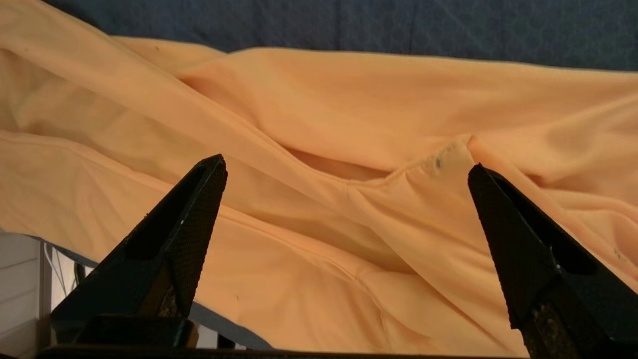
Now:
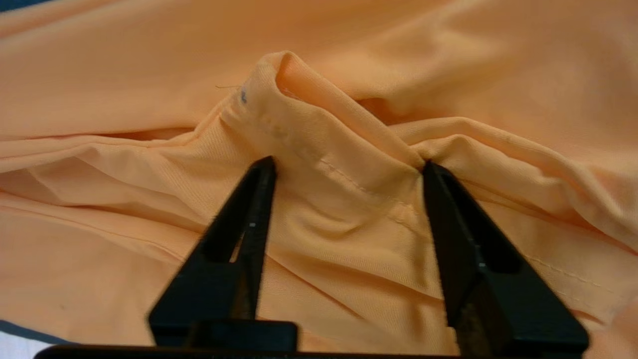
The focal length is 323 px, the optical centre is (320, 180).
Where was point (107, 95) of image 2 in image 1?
[324, 147]
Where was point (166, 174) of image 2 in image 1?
[365, 209]
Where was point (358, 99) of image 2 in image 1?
[525, 174]
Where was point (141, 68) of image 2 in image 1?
[352, 131]
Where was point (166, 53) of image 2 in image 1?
[373, 123]
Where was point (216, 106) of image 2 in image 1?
[410, 165]
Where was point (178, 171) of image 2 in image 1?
[373, 208]
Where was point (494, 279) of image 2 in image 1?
on the gripper
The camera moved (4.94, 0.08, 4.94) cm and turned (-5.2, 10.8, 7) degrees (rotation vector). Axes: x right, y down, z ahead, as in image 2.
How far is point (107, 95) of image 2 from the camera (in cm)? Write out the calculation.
In image 1: (324, 147)
Lens distortion: small
Corrected for the turn = (324, 147) rotated by (5.2, -10.8, -7) degrees = (256, 120)
Disparity in x = 256 − 107 = 149 px
Pixels from centre = 256 − 320 = -64 px
Depth = (focal length × move right − pixels from centre × move ahead) ÷ disparity = (323 × 4.94 − (-64) × 4.94) ÷ 149 = (1595.62 − (-316.16)) ÷ 149 = 1911.78 ÷ 149 = 12.8 cm
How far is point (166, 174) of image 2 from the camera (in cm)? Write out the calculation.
In image 1: (365, 209)
Lens distortion: small
Corrected for the turn = (365, 209) rotated by (5.2, -10.8, -7) degrees = (305, 178)
Disparity in x = 305 − 166 = 139 px
Pixels from centre = 305 − 320 = -15 px
Depth = (focal length × move right − pixels from centre × move ahead) ÷ disparity = (323 × 4.94 − (-15) × 4.94) ÷ 139 = (1595.62 − (-74.1)) ÷ 139 = 1669.72 ÷ 139 = 12.0 cm
